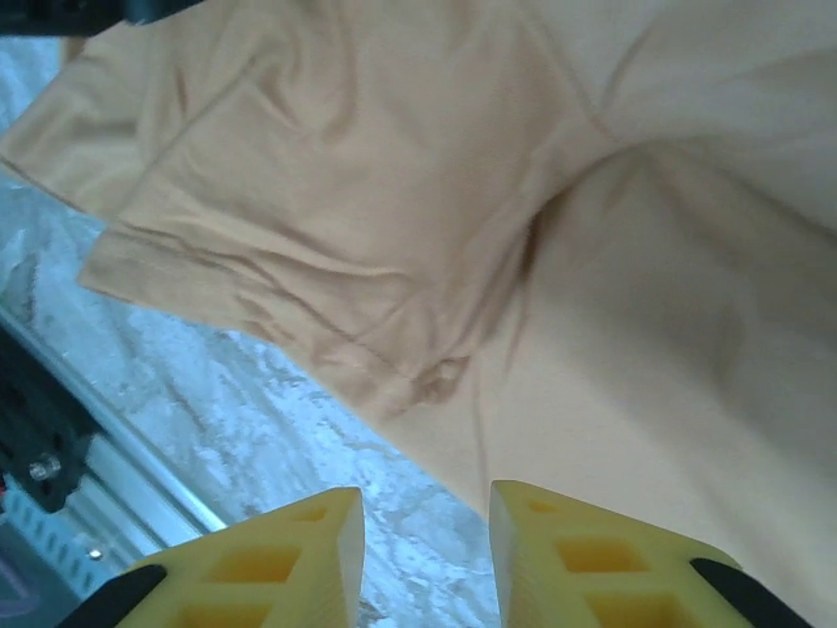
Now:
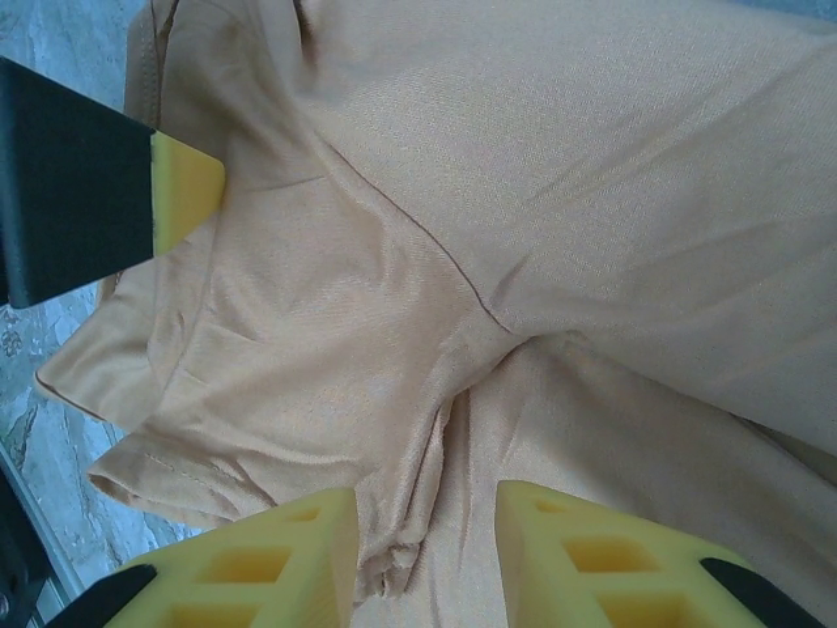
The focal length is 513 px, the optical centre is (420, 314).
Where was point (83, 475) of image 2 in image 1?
[118, 318]
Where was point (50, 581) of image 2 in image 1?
[97, 437]
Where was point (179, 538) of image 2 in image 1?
[261, 364]
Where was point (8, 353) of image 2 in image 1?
out of view
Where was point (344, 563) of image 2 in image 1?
on the gripper
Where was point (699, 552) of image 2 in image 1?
on the gripper
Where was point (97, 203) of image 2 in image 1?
out of view
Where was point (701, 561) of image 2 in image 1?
on the gripper
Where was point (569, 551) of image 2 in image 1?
on the gripper
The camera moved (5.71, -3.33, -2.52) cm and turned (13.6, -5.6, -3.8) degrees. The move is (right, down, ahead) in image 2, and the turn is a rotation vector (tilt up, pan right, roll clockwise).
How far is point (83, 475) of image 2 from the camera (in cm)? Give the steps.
In image 1: (118, 318)
Lens distortion: small
Corrected for the turn = (118, 318) rotated by (-13.6, 5.6, 3.8) degrees = (172, 421)
Disparity in x = 172 - 83 = 89 px
Pixels from centre = 172 - 420 = -248 px
Depth = (focal length * move right - pixels from centre * move ahead) / disparity = (513 * 5.71 - (-248) * (-2.52)) / 89 = (2929.23 - 624.96) / 89 = 2304.27 / 89 = 25.9 cm
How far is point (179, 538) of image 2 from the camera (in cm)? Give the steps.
In image 1: (261, 364)
Lens distortion: small
Corrected for the turn = (261, 364) rotated by (-13.6, 5.6, 3.8) degrees = (301, 480)
Disparity in x = 301 - 179 = 122 px
Pixels from centre = 301 - 420 = -119 px
Depth = (focal length * move right - pixels from centre * move ahead) / disparity = (513 * 5.71 - (-119) * (-2.52)) / 122 = (2929.23 - 299.88) / 122 = 2629.35 / 122 = 21.6 cm
